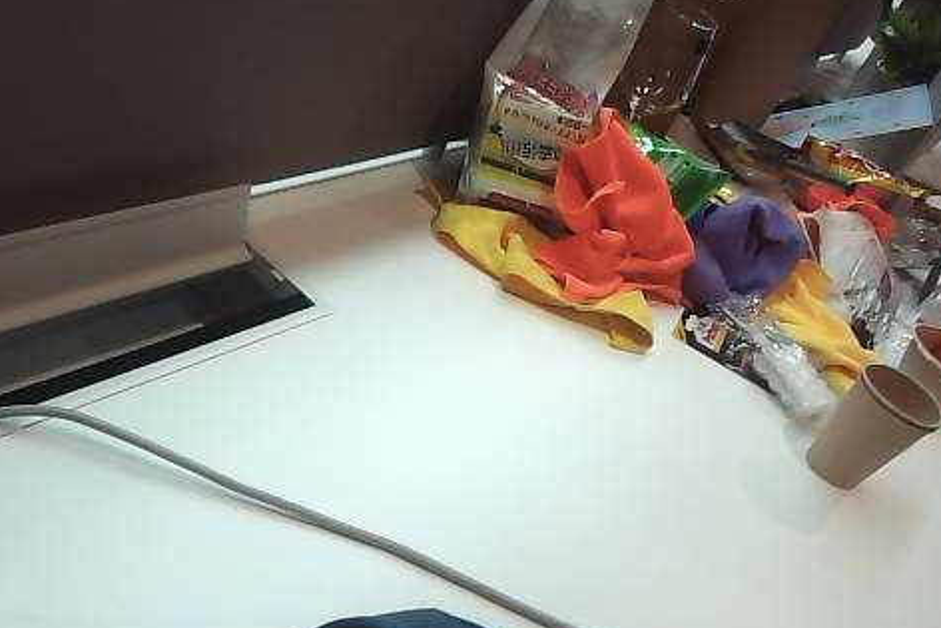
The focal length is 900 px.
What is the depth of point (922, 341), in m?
1.021
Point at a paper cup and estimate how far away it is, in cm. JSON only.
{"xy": [890, 409], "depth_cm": 76.4}
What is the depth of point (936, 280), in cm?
114.5
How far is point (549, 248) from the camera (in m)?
0.905
